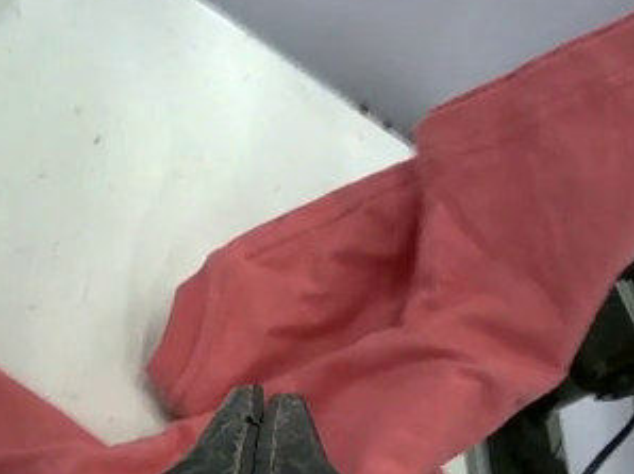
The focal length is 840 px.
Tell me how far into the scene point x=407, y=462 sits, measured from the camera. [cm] 33.7 centimeters, roughly.
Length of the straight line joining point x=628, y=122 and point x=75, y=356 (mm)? Estimated: 264 millimeters.
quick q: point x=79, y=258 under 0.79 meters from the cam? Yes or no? yes
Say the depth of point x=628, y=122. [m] Around 0.324 meters.
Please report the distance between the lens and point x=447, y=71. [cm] About 77.4 centimeters.
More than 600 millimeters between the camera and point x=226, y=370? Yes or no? no
